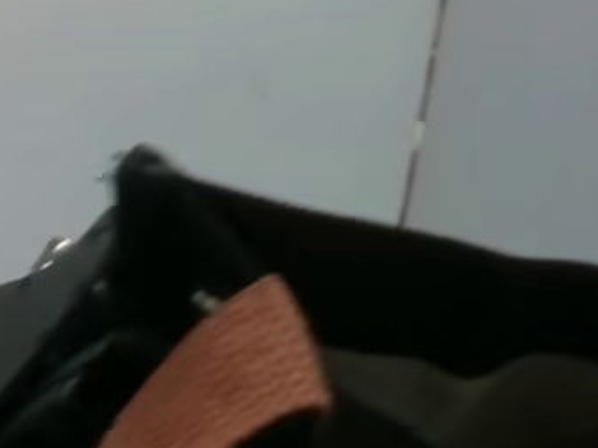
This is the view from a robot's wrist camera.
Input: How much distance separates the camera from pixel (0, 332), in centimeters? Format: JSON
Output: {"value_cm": 26.2}
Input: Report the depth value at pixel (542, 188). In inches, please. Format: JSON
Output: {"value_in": 31.7}
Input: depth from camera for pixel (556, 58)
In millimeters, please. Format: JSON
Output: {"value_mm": 817}
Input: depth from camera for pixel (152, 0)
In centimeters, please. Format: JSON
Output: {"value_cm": 85.4}
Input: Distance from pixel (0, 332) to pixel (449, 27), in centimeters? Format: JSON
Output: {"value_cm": 74.3}
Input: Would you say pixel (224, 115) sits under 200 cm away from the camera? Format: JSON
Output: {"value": true}
